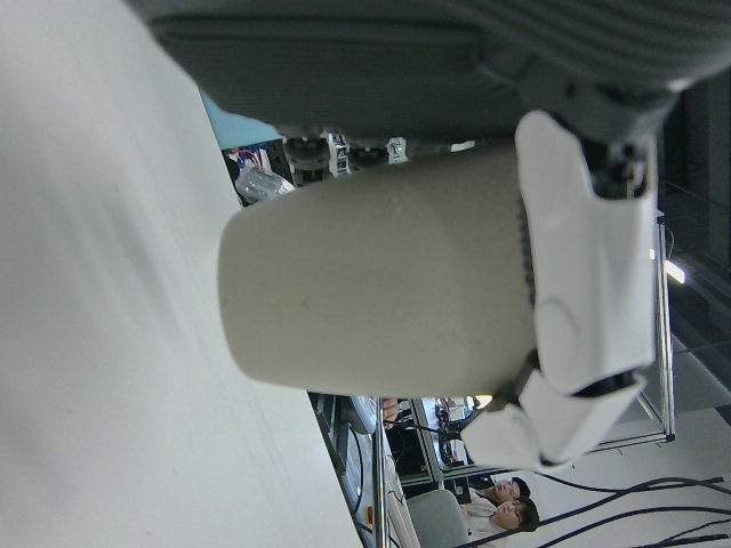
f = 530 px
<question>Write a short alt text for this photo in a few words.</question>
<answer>Robot gripper close to a beige cup</answer>
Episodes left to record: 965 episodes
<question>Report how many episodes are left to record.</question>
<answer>There are 965 episodes left to record.</answer>
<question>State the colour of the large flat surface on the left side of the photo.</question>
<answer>The large flat surface on the left is a pale greyish white.</answer>
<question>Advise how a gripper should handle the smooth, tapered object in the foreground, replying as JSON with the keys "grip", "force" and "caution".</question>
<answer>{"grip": "hold it evenly from opposite sides", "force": "gentle but firm", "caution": "avoid squeezing hard, as the smooth, tapered sides may slip"}</answer>
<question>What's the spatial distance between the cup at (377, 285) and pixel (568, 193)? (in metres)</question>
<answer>0.045 m</answer>
